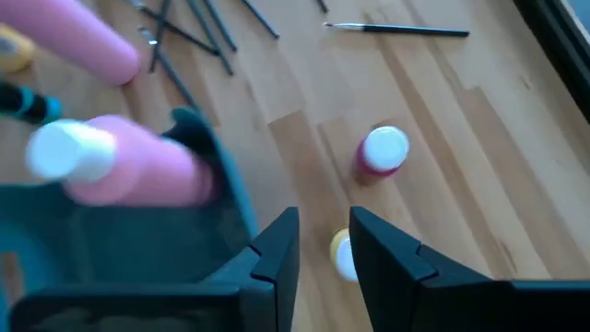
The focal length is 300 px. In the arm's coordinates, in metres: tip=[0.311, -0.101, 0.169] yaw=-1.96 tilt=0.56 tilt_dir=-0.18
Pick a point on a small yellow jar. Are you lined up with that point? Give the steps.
Small yellow jar: at (343, 254)
Going straight down, the gripper lands at: (336, 221)
Error right in the picture ≈ 0.006 m
Error up in the picture ≈ -0.021 m
Picture right, in the arm's axes = (cos(yaw), sin(yaw)) = (cos(-1.96), sin(-1.96)) = (-0.379, -0.925)
Picture up, in the arm's axes = (-sin(yaw), cos(yaw)) = (0.925, -0.379)
Move = error right × picture right + error up × picture up = 0.006 × (-0.379, -0.925) + (-0.021) × (0.925, -0.379) = (-0.022, 0.002) m
New position = tip + move = (0.311, -0.101) + (-0.022, 0.002) = (0.289, -0.099) m
Length of the move = √((-0.022)² + 0.002²) = 0.022 m
Lined up (within 0.02 m)? 0.022 ≥ 0.02, so no
